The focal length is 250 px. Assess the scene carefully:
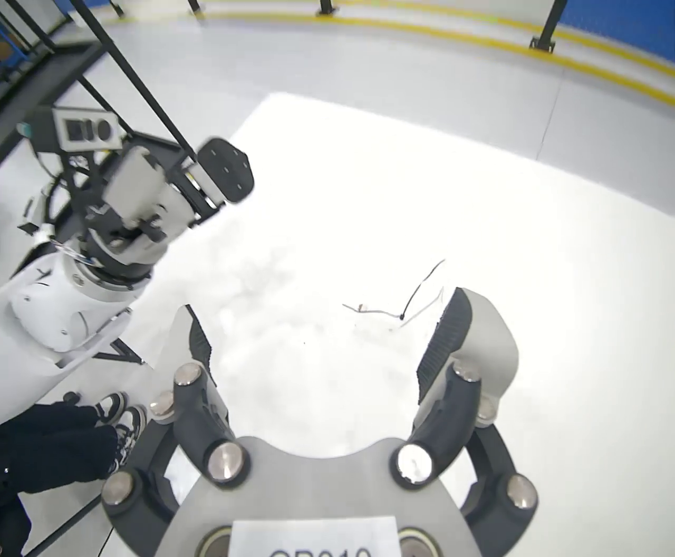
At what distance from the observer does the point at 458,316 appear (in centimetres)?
9.2

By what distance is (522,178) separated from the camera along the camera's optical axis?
398 millimetres

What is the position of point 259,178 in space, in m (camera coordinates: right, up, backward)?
(-0.137, 0.198, -0.487)

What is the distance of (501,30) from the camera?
1.43 m

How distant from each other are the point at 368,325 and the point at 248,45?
2838 mm

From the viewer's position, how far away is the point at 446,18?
157.6 centimetres

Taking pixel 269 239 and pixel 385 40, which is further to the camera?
pixel 385 40

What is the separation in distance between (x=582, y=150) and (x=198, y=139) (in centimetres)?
219.5

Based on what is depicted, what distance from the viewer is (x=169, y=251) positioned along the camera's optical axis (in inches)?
17.75

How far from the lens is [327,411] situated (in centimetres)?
32.1

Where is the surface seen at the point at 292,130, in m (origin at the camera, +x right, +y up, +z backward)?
(-0.080, 0.322, -0.532)

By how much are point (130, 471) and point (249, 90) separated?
2304 mm

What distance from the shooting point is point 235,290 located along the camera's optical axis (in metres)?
0.40

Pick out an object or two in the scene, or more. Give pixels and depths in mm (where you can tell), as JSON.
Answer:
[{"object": "pale zip tie", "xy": [364, 311]}, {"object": "white table", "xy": [528, 221], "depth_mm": 368}, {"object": "thin black zip tie", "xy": [420, 288]}]

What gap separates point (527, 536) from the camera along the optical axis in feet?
0.80

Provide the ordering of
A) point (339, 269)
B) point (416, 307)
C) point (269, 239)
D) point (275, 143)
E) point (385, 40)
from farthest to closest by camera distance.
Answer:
point (385, 40) > point (275, 143) > point (269, 239) > point (339, 269) > point (416, 307)

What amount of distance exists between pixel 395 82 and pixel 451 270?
65.09 inches

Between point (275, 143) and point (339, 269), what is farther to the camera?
point (275, 143)
